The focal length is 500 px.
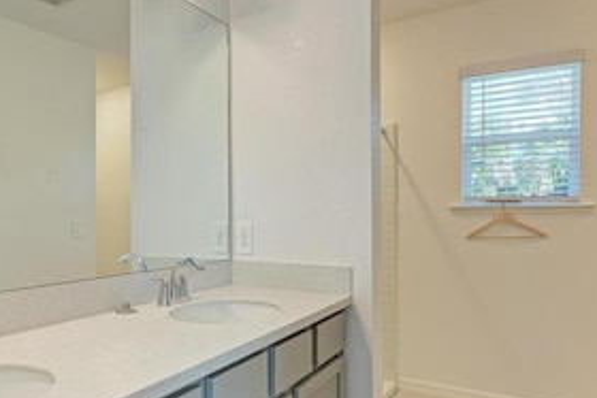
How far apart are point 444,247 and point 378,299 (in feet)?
4.98

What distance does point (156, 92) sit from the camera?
190 cm

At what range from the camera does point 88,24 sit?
5.15 ft

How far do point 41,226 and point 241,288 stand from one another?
888 millimetres

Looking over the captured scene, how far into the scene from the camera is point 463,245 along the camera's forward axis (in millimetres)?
3260

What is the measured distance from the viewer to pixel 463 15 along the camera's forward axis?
10.8 feet

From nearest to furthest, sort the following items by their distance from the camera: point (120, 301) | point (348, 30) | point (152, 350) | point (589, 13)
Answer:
point (152, 350) → point (120, 301) → point (348, 30) → point (589, 13)

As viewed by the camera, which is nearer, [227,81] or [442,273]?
[227,81]

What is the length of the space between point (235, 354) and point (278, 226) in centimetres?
92

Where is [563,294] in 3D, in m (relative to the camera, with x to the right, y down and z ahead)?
(1.44, 0.55, 3.05)

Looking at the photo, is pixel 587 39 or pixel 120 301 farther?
pixel 587 39

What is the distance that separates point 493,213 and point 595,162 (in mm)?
568

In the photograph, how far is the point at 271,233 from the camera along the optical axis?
207cm

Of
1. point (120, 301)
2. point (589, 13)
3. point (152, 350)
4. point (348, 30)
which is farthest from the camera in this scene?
point (589, 13)

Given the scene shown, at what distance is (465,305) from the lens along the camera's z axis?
10.7 ft

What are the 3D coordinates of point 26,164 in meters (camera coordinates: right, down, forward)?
(-0.78, -0.09, 1.34)

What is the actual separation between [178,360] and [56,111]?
0.87 metres

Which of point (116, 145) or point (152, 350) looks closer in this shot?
point (152, 350)

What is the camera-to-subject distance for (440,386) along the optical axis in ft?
10.9

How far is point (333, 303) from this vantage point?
1.79 m

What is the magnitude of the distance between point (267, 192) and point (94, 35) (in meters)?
0.88

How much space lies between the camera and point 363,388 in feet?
6.20

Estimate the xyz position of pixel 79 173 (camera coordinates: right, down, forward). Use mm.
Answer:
(-712, -80, 1532)
